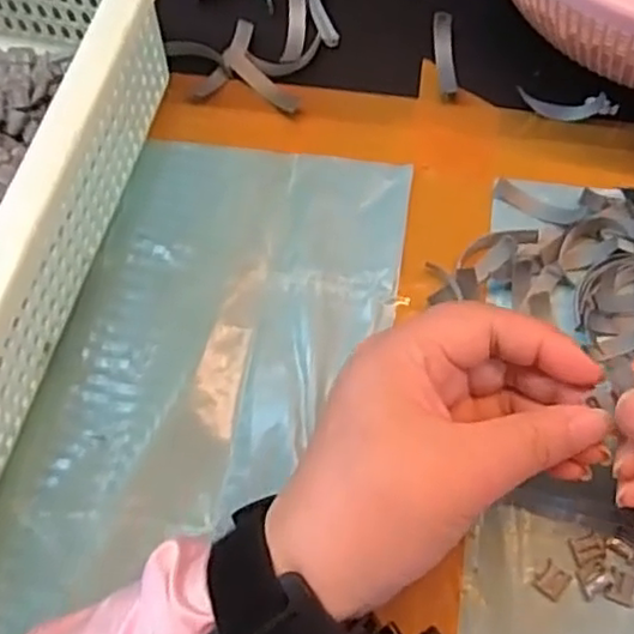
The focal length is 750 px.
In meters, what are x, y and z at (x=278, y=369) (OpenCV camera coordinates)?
(-0.013, 0.022, 0.344)

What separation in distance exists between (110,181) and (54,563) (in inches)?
6.33

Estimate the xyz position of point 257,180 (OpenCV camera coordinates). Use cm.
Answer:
(-2.6, -6.9, 37.7)

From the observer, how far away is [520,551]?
305mm

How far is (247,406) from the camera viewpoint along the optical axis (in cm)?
34.0

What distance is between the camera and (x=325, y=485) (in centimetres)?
24.1

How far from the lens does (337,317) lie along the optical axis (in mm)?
349

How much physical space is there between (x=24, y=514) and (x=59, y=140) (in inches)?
6.32

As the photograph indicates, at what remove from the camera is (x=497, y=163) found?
362 millimetres

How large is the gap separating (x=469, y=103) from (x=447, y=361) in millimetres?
183

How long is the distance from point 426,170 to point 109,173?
0.146m

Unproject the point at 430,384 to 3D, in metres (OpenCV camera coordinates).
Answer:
(0.040, 0.021, 0.247)

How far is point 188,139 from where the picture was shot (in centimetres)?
39.2

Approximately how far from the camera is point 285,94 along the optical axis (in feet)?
1.287

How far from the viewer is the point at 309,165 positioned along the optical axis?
1.233 feet

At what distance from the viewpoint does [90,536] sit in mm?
336
